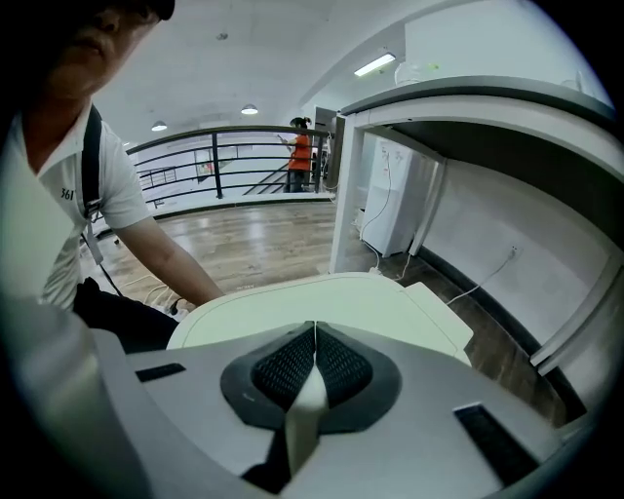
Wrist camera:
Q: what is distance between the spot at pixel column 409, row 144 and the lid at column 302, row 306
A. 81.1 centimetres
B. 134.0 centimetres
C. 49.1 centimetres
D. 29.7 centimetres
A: A
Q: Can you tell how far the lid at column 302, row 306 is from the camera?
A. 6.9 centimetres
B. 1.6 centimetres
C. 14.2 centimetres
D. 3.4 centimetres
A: C
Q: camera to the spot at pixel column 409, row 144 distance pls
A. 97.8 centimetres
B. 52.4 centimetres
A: B
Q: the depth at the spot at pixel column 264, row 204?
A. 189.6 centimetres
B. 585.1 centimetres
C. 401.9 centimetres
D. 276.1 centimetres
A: A
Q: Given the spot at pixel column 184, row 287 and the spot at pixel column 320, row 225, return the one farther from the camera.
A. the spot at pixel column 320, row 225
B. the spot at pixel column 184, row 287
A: A
